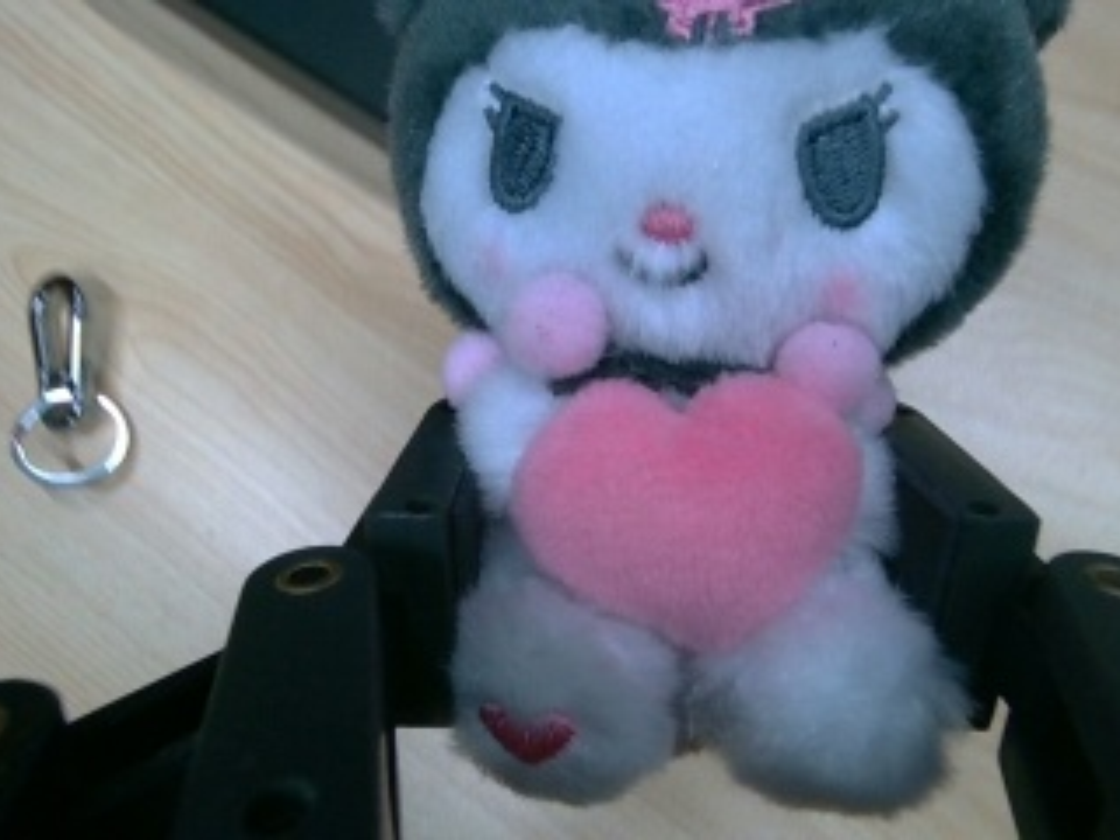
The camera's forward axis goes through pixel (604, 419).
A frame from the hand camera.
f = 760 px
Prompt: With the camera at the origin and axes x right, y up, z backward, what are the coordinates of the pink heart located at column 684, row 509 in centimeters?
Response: 0.7, -0.7, -6.2

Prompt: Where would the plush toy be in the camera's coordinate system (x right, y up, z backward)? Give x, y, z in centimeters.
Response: 0.9, 2.0, -6.4

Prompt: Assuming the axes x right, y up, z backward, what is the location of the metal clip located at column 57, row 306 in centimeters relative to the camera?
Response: -16.8, 3.5, -23.3

